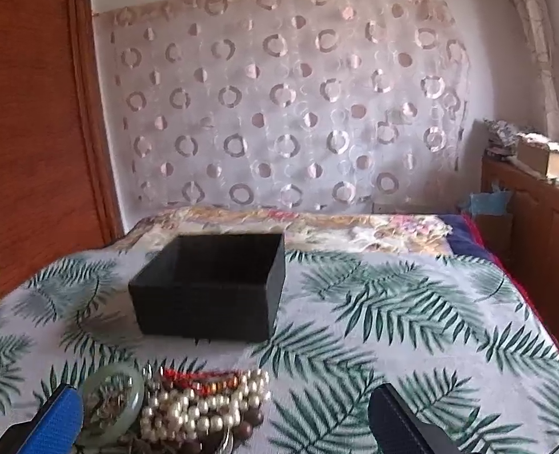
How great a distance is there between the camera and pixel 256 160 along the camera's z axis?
2209 mm

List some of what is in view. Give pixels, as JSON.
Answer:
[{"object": "green jade bangle", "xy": [114, 411]}, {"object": "open black box", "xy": [211, 285]}]

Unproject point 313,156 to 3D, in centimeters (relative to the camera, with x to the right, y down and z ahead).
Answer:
(21.7, -44.1, 216.4)

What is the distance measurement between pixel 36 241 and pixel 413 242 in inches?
52.94

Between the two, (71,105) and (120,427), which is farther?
(71,105)

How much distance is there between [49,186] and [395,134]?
185.7 centimetres

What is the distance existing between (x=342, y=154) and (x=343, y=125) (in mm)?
179

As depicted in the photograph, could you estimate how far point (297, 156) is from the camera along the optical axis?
2.180 metres

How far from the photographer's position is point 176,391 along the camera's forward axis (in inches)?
8.03

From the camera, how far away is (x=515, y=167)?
63.57 inches

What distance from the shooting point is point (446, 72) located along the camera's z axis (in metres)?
1.859

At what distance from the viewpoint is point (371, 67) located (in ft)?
6.336

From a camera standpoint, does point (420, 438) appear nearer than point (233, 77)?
Yes

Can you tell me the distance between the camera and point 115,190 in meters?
2.337

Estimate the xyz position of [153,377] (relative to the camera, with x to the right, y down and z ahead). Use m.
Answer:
(-0.088, 0.105, 0.221)

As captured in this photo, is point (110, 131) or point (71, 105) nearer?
point (71, 105)

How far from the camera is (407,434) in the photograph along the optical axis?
7.7 centimetres

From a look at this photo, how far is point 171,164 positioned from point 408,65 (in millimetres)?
1661
